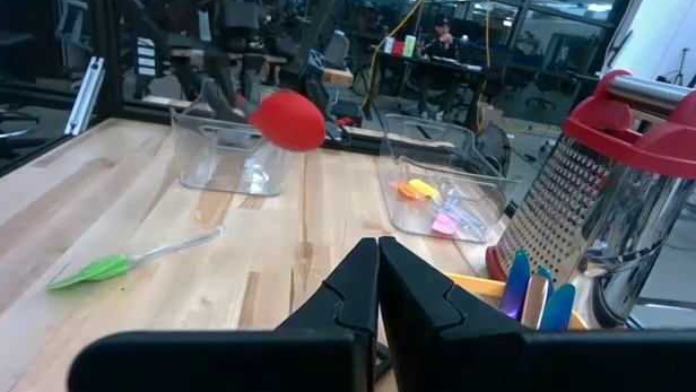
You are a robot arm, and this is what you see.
**Question:** dist the surface at (328, 166) to the surface at (94, 325) (centimetres)? No need to be exact.
**Answer:** 45 cm

**Question:** How far away from the viewer does the surface at (94, 325) sit (centimetres)? No need to be exact.
**Answer:** Its depth is about 29 cm.

**Question:** How far is the surface at (618, 62) from me, looking through this camera (centimetres)? No need to be exact.
**Answer:** Maybe 318 cm.

**Question:** How far into the scene is the surface at (328, 166), counting from the camera (centimetres)? No need to be exact.
**Answer:** 67 cm.

**Question:** From this vantage point, how far off is the surface at (609, 20) (centimetres)? No need to be exact.
**Answer:** Looks like 314 cm.

**Question:** Is the surface at (260, 162) more in the foreground than the surface at (527, 236)? Write 1 for yes and 0 for no.
**Answer:** 0

**Question:** Give me the range from the camera to the surface at (102, 292). Measure in centimetres. No need to be exact.
**Answer:** The depth is 32 cm.

